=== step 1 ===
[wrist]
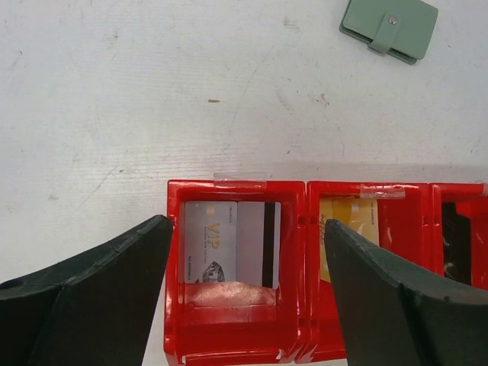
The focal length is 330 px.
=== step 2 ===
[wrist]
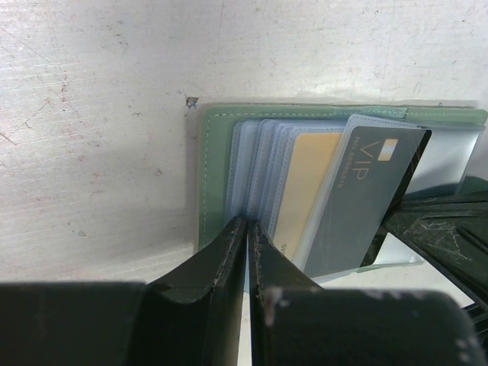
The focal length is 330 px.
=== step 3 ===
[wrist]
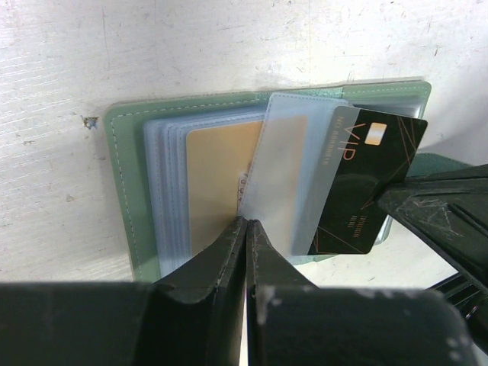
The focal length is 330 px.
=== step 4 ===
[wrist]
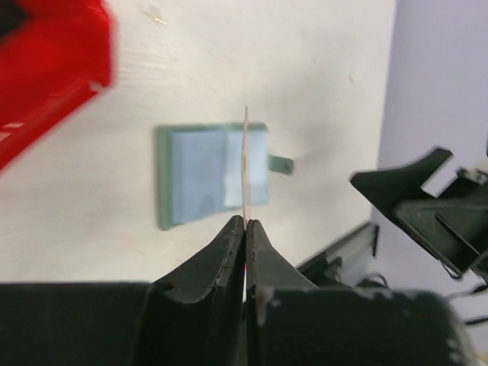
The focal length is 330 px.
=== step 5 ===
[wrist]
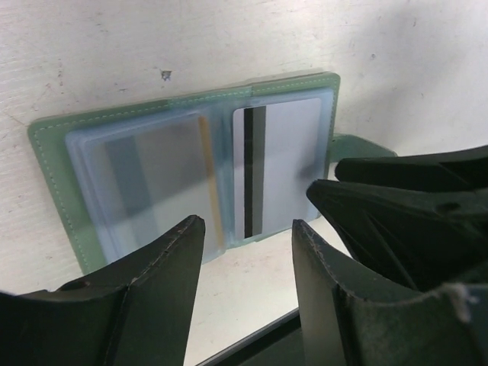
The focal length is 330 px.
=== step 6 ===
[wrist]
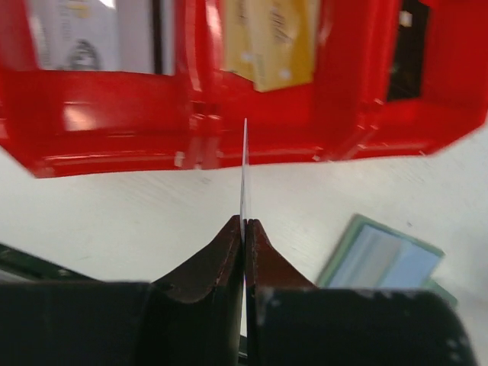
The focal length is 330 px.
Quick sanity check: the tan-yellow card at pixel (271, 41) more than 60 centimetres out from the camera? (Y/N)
N.
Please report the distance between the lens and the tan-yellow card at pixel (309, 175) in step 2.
About 14.3 centimetres.
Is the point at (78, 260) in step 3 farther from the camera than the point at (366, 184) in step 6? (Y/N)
N.
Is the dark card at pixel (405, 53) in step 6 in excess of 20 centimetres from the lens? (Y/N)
Y.
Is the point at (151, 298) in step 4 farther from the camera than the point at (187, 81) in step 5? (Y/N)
N.
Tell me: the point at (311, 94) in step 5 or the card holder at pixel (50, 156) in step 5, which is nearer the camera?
The card holder at pixel (50, 156) in step 5.
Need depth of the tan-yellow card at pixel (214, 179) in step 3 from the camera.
About 14.3 centimetres.
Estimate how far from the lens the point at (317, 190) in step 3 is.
About 17.1 centimetres.
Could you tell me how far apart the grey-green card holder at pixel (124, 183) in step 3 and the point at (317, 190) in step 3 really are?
About 9.4 centimetres.
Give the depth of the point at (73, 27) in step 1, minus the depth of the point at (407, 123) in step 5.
10.6 centimetres.
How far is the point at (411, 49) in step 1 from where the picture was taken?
About 37.7 centimetres.
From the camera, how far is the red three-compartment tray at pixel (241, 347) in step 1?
About 31.3 centimetres.
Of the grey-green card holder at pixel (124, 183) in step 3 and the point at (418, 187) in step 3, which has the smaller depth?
The grey-green card holder at pixel (124, 183) in step 3.
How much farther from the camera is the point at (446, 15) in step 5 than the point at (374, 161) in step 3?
5.0 centimetres.
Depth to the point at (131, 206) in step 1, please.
About 35.1 centimetres.
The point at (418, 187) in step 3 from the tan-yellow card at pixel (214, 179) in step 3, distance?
About 10.7 centimetres.
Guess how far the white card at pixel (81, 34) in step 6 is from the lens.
About 24.9 centimetres.
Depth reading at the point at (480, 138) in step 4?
About 64.6 centimetres.
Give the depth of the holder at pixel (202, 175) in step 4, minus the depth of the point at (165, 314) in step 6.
32.4 centimetres.
